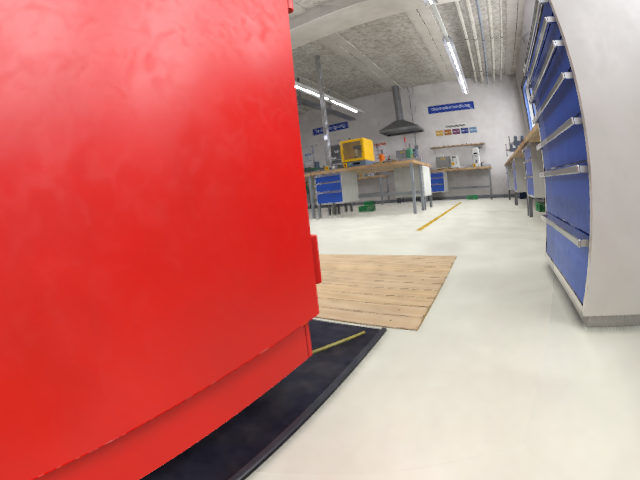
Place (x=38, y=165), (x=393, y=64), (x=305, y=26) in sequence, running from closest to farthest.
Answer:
(x=38, y=165)
(x=305, y=26)
(x=393, y=64)

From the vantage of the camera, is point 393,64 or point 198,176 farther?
point 393,64

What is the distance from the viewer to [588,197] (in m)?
0.566

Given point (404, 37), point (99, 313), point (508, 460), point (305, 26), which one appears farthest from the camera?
point (404, 37)

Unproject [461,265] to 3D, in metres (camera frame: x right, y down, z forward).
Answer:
(0.727, 0.131, 1.415)

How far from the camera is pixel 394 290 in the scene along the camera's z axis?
1178 millimetres

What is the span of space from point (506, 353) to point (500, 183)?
319.39 inches

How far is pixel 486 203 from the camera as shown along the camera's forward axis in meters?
5.488

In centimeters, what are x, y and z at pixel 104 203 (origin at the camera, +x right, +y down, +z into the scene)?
(-20.6, -3.5, 23.2)

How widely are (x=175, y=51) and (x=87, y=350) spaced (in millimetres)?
344

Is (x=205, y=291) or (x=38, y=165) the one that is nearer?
(x=38, y=165)

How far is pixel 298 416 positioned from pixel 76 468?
408 millimetres

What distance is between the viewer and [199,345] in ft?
1.064

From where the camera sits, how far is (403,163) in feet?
14.530

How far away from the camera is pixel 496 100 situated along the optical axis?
6646mm

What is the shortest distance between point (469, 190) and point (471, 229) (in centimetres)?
599.5

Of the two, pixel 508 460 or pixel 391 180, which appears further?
pixel 391 180

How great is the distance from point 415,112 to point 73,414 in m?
9.266

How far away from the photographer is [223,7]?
1.095 feet

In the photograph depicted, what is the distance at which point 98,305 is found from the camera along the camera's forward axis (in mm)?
224

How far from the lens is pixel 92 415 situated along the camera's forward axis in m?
0.199

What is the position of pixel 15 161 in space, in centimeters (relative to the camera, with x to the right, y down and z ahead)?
(-25.8, -6.6, 15.2)

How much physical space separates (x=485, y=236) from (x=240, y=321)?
7.247ft
